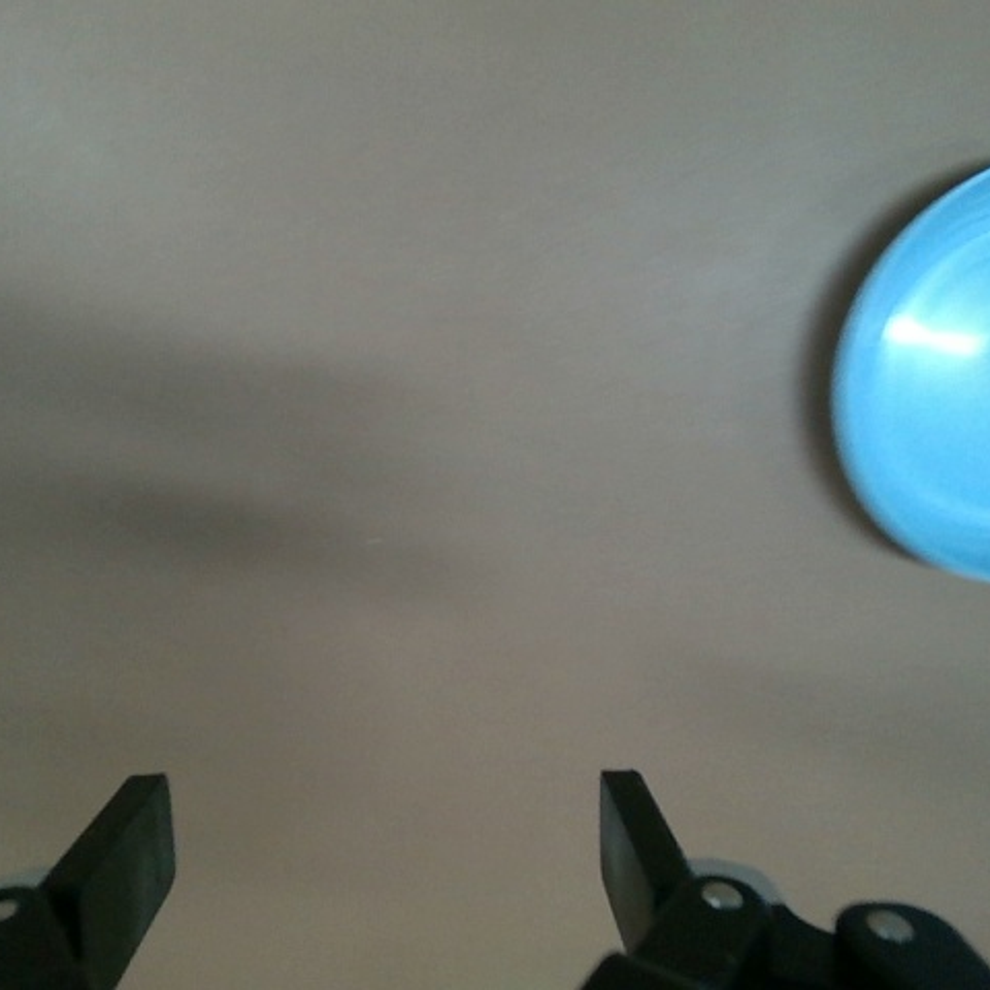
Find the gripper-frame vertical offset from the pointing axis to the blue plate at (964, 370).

Up: 3.8 inches.

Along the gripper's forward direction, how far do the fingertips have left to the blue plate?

8.6 inches.

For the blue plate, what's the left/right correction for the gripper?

Right: 10.3 inches.

